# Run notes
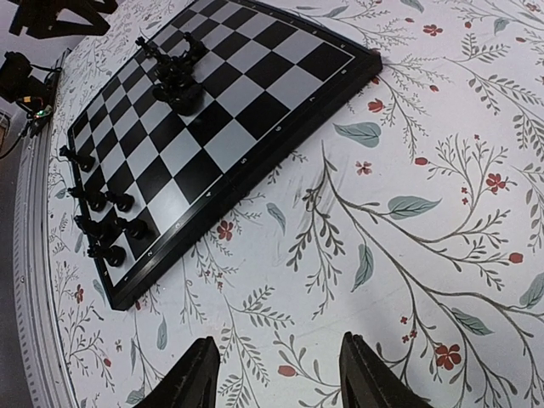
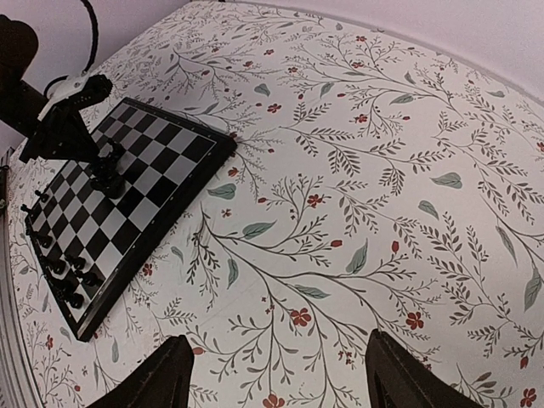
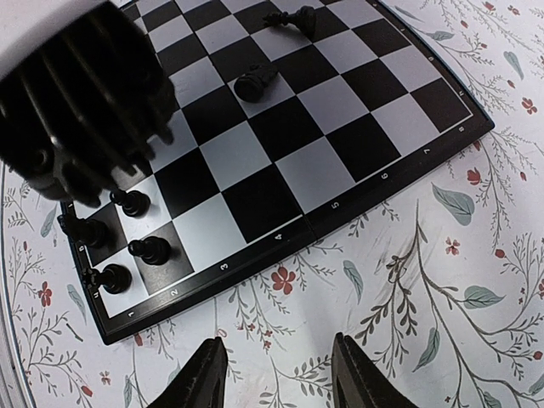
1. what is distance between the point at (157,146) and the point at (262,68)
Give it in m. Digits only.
0.079
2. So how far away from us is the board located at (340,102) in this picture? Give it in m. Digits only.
0.159
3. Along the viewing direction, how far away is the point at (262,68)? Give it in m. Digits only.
0.161
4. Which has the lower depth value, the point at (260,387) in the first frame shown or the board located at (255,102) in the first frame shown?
point at (260,387) in the first frame shown
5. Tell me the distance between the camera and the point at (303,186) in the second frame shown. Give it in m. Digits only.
0.277
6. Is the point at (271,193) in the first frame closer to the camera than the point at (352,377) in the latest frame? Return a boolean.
False
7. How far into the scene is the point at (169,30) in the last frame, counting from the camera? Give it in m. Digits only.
0.191
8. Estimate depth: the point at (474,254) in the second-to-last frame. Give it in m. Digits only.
0.200
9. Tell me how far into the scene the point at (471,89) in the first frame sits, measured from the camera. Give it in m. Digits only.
0.164
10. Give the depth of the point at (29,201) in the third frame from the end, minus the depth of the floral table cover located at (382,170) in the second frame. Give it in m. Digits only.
0.091
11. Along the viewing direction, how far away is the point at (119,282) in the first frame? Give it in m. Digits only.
0.201
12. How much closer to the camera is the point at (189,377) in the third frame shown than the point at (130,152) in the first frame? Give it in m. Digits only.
0.177
